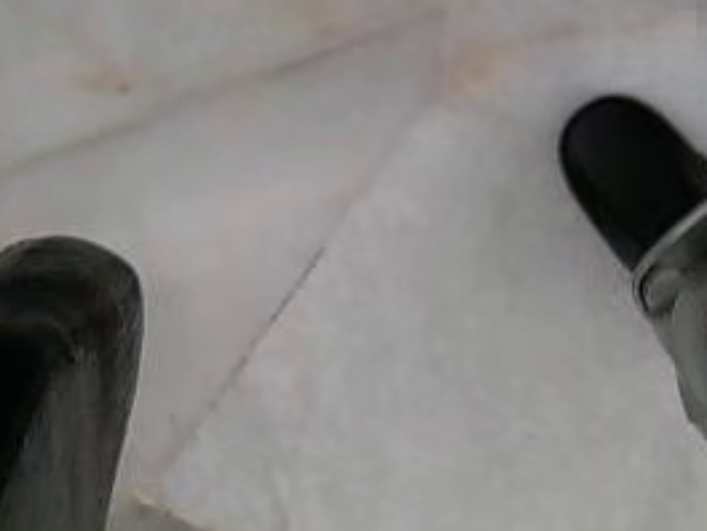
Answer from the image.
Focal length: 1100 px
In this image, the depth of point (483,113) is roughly 64 centimeters.
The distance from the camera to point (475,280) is 66 centimeters.
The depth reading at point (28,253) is 10 centimeters.
